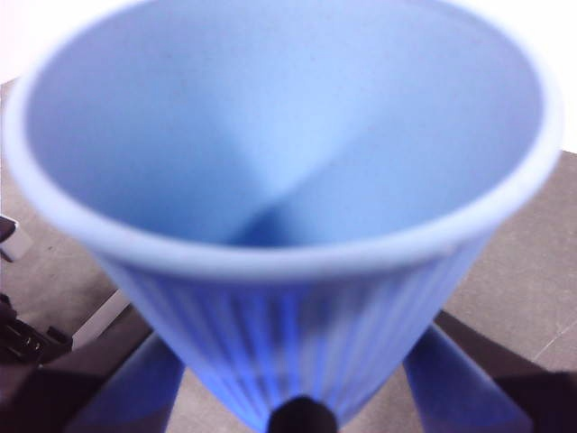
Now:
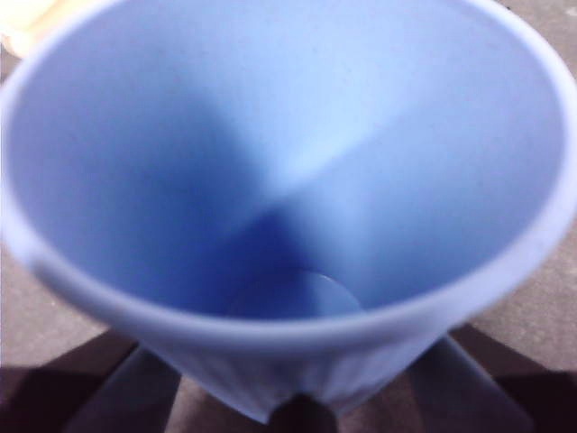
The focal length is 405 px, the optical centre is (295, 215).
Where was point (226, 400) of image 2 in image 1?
on the gripper
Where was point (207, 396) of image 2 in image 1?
on the gripper
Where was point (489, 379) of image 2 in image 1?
on the gripper
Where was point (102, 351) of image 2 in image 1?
on the gripper
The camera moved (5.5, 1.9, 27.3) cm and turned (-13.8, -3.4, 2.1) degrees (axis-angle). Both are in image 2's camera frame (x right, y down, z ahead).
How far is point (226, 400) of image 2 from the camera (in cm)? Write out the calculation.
Match in image 1: it moves with the camera, so can't triangulate
Depth ≈ 5.4 cm
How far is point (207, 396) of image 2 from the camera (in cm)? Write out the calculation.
Match in image 1: it moves with the camera, so can't triangulate
Depth ≈ 5.4 cm
